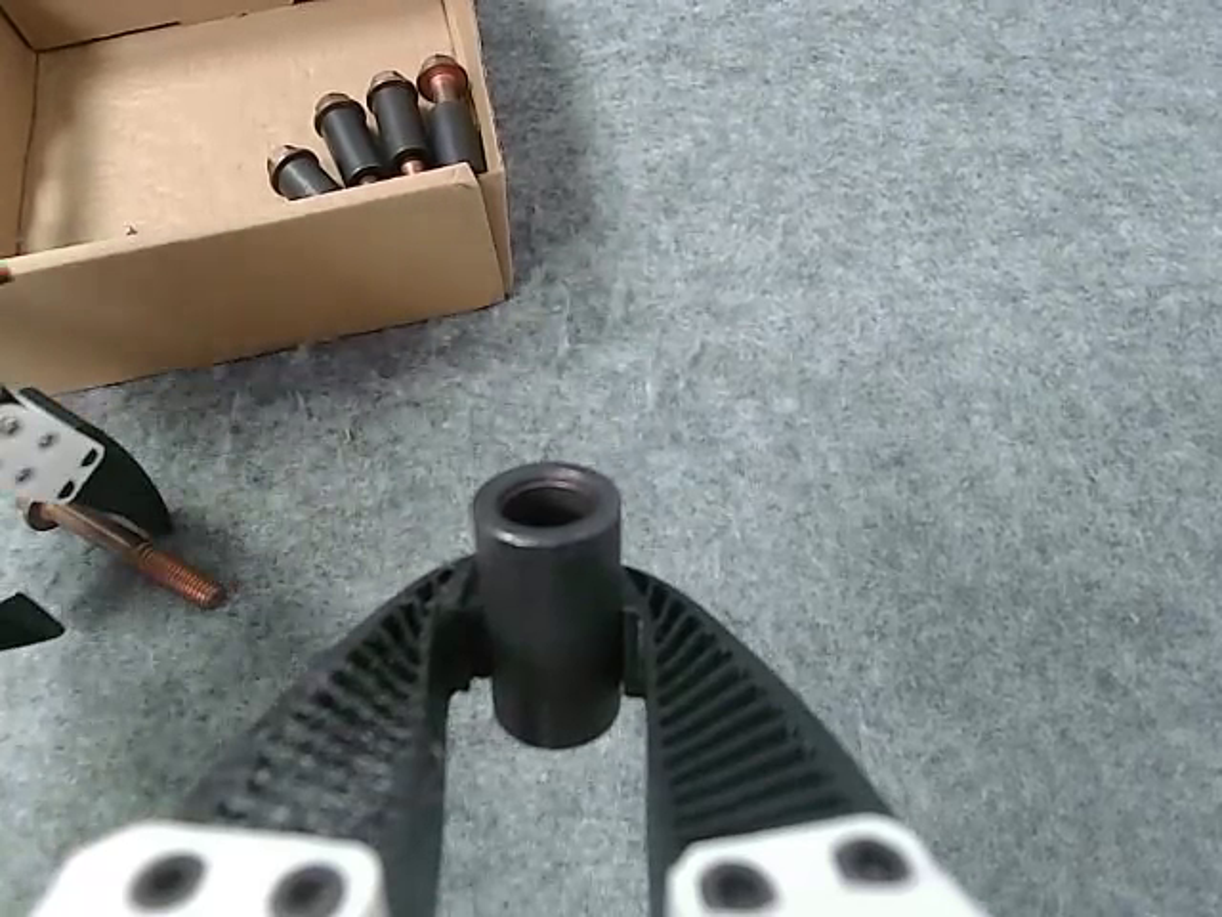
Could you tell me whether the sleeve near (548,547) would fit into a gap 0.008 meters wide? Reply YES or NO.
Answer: NO
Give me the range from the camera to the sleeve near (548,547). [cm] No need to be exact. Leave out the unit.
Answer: 11
